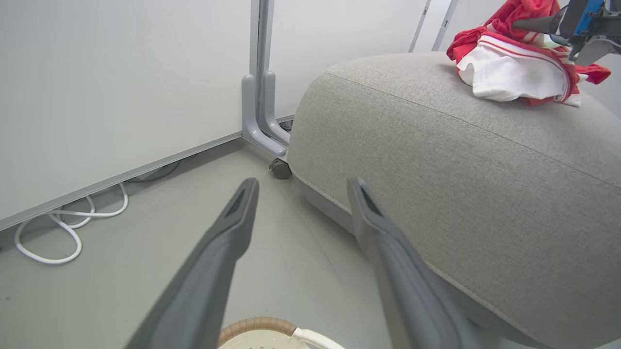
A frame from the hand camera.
Looking through the camera, pixel (64, 32) is about 32.2 centimetres away.
The range from the camera to pixel (255, 39) is 59.5 centimetres.
The camera sees pixel (59, 22) at a depth of 31.3 centimetres.
Going straight from pixel (59, 22) to pixel (440, 227) covers 61.9 centimetres.
Between pixel (431, 19) and pixel (443, 194), the one closer to the camera is pixel (443, 194).
The distance from the camera to pixel (440, 227) is 33.5 centimetres.
Pixel (52, 281) has a depth from the camera of 37.1 centimetres.
The distance separating pixel (443, 194) and pixel (52, 281) is roughly 63.7 centimetres.
